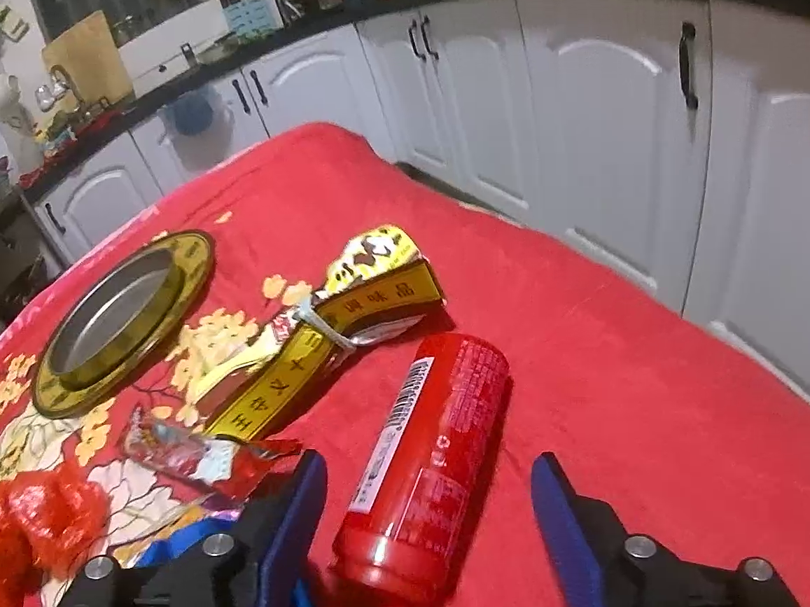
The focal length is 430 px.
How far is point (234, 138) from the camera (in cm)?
118.3
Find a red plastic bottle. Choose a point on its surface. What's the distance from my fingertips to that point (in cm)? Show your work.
Where the fingertips would meet: pixel (433, 473), depth ≈ 12.9 cm
Red plastic bottle: pixel (399, 535), depth ≈ 10.8 cm
Forward = object depth - fingertip depth = 10.8 - 12.9 = -2.1 cm
Right of the fingertips ≈ -0.9 cm
Down from the fingertips ≈ 1.2 cm
Distance = √(forward² + right² + down²) = √((-2.1)² + (-0.9)² + 1.2²) = 2.6 cm
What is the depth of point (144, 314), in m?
0.236
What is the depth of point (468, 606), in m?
0.111
